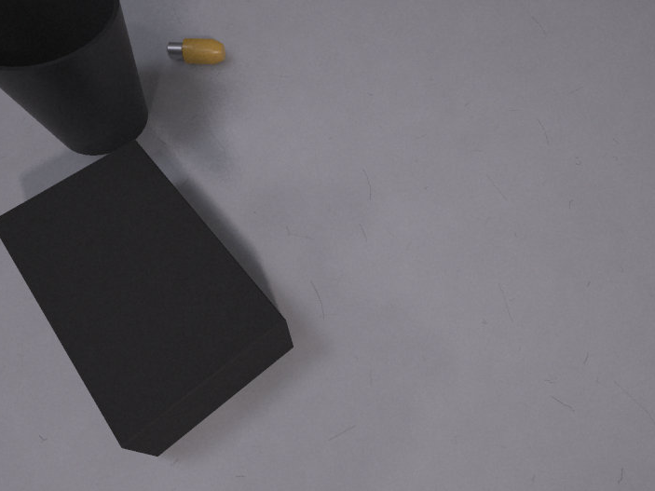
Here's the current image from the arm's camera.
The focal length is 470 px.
Tell me the distance from the camera to the cup at (75, 84).
A) 153 millimeters
B) 265 millimeters
C) 457 millimeters
Answer:
B
How far does the plug at (197, 50) lie from the point of view of this shot?
A) 353 millimeters
B) 162 millimeters
Answer:
A
what is distance of the box at (143, 297) to the camera
A) 226 millimeters
B) 106 millimeters
Answer:
A
What distance separates the spot at (147, 188) from the camera?
A) 420 millimeters
B) 157 millimeters
C) 256 millimeters
D) 687 millimeters
Answer:
C
Quick one: depth of the spot at (611, 329)?
A) 458 millimeters
B) 262 millimeters
C) 800 millimeters
D) 1399 millimeters
Answer:
B
From where the camera stands, is the spot at (588, 156) or the spot at (155, 334) closer?
A) the spot at (588, 156)
B) the spot at (155, 334)
Answer:
B
Please report the distance between the lens and the spot at (90, 488).
A) 22 millimeters
B) 105 millimeters
C) 230 millimeters
D) 48 millimeters
Answer:
C
What's the depth of the spot at (236, 376) in this frame?
A) 340 millimeters
B) 105 millimeters
C) 156 millimeters
D) 230 millimeters
Answer:
D
